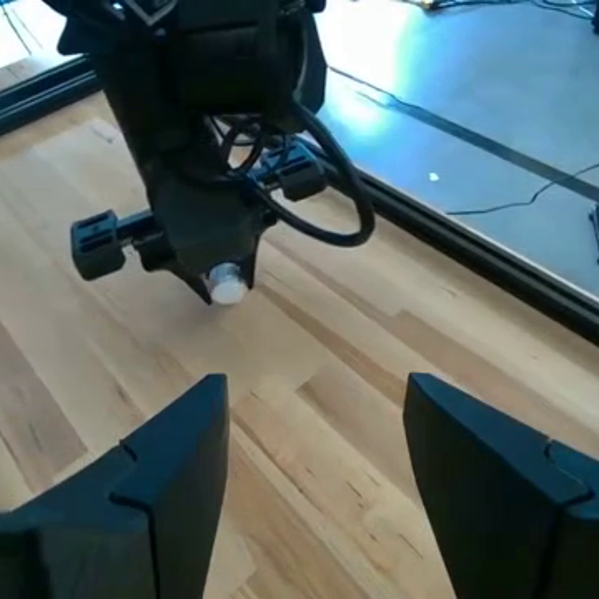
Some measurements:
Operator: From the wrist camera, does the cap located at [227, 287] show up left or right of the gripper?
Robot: left
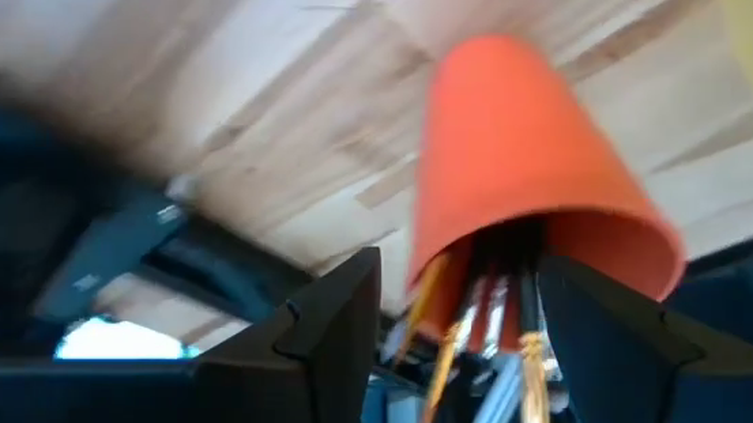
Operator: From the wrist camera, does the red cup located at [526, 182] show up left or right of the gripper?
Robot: right
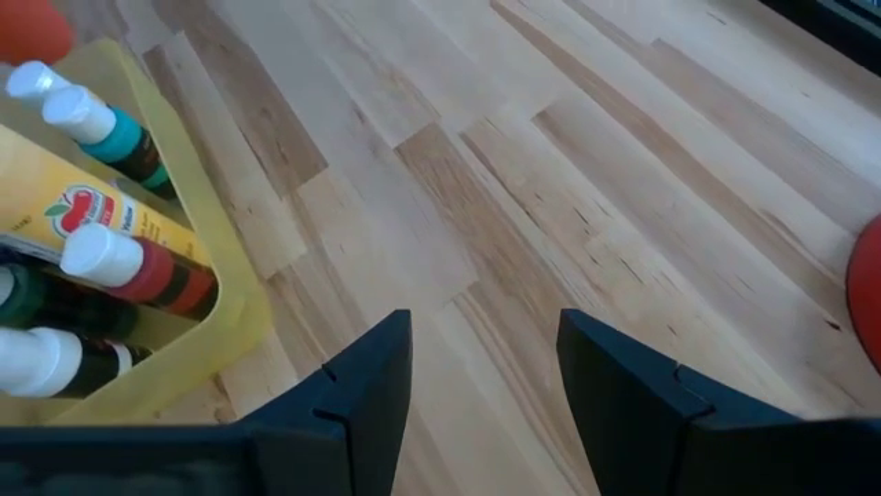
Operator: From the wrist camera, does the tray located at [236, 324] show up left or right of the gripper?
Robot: left
